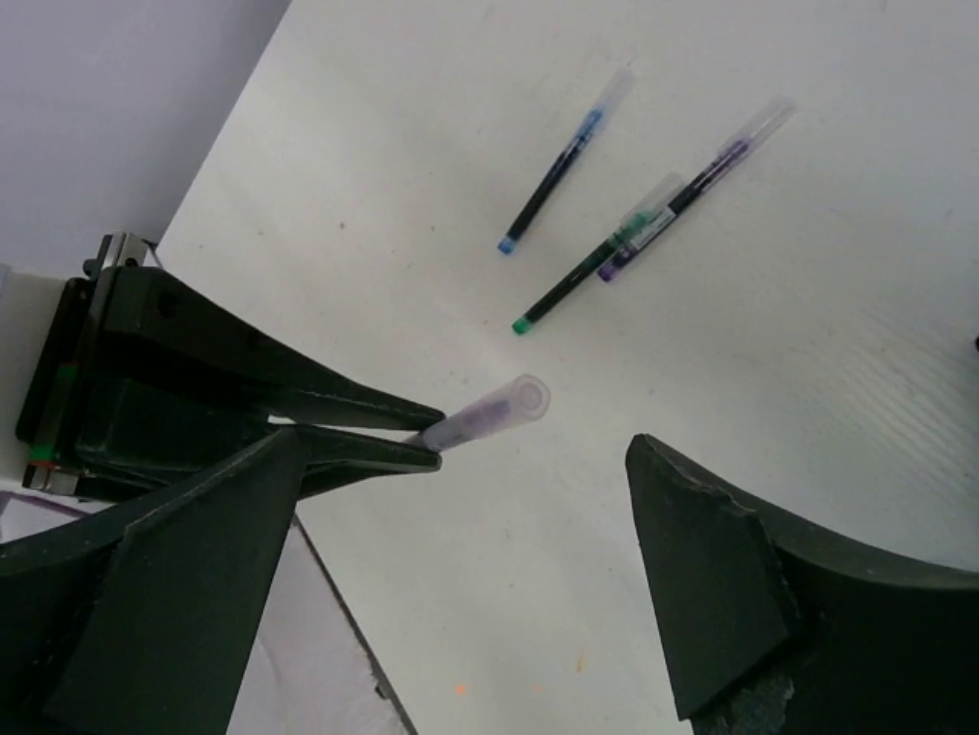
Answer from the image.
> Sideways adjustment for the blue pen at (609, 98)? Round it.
8 centimetres to the right.
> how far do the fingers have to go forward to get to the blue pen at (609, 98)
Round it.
31 centimetres.
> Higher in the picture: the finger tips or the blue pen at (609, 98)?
The blue pen at (609, 98).
